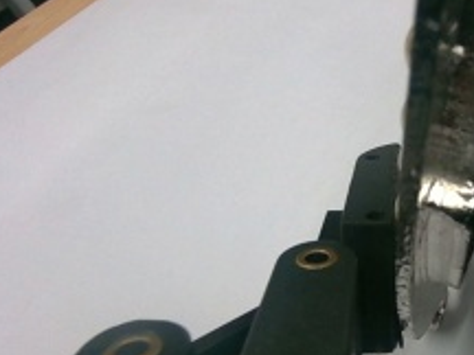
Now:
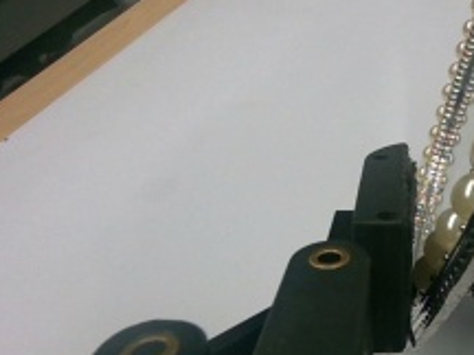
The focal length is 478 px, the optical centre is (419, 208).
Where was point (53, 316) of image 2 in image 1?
out of view
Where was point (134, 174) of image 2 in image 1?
[34, 189]
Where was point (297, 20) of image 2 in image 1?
[221, 18]
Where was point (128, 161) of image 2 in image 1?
[25, 175]
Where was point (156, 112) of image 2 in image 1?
[60, 121]
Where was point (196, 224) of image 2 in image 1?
[110, 241]
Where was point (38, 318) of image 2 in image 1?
out of view
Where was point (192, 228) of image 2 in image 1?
[105, 246]
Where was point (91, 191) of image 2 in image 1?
out of view
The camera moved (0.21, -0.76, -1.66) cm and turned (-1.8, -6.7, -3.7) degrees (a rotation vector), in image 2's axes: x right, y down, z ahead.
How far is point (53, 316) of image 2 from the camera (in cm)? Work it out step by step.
In image 1: out of view, so can't triangulate
Estimated depth ≈ 19.9 cm
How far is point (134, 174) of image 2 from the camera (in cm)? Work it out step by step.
In image 1: (34, 189)
Lens distortion: too large to triangulate
Estimated depth ≈ 24.7 cm
